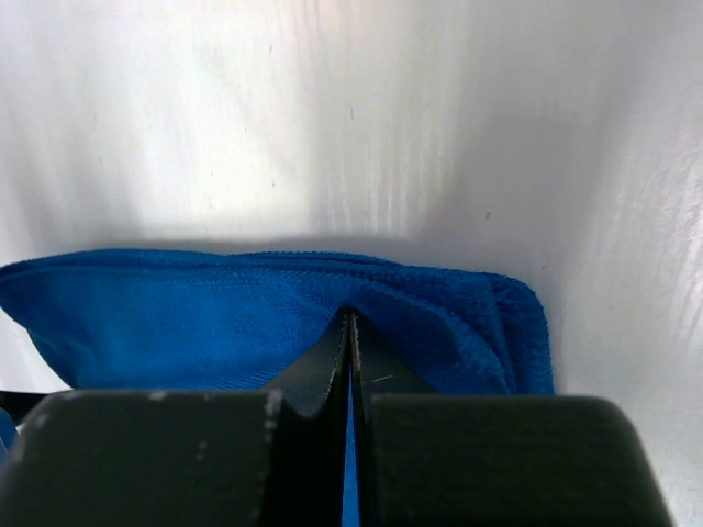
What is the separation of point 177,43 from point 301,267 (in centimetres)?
9.3

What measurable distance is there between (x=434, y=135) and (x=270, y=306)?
9.0 centimetres

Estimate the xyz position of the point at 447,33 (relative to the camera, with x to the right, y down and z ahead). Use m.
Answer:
(0.023, -0.059, 0.107)

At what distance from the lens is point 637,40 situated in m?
0.089

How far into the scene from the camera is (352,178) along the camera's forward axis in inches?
5.34

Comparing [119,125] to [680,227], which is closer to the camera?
[680,227]

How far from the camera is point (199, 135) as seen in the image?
0.163 m

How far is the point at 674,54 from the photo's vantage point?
0.284ft

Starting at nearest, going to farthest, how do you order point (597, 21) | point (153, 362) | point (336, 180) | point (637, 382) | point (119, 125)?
point (597, 21)
point (637, 382)
point (336, 180)
point (119, 125)
point (153, 362)

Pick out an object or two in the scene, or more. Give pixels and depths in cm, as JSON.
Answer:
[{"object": "blue towel", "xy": [165, 318], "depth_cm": 20.7}]

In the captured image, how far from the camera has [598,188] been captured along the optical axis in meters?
0.102

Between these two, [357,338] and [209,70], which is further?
[209,70]

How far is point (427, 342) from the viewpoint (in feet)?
0.434

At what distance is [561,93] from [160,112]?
14.6cm

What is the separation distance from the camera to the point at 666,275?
3.96 inches

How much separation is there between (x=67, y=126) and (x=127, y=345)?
0.116 m

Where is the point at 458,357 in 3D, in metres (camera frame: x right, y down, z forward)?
(0.030, 0.027, 0.128)

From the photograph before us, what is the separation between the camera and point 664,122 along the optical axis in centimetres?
9.1
